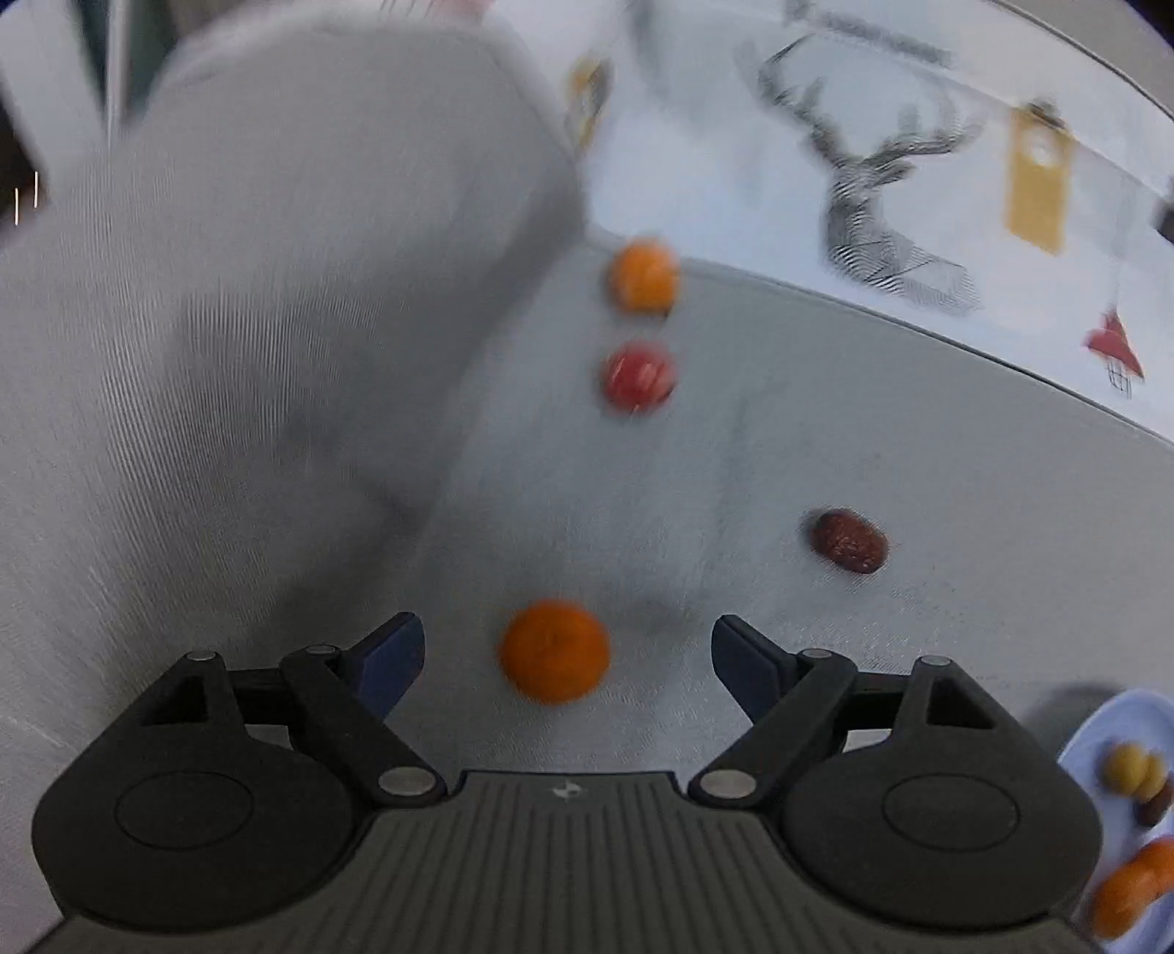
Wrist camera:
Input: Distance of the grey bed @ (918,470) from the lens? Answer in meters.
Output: 0.242 m
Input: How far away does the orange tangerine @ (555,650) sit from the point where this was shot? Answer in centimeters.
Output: 18.3 cm
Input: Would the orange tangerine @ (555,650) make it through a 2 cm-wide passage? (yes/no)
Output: no
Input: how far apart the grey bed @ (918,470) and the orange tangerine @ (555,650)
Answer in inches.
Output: 8.1 in
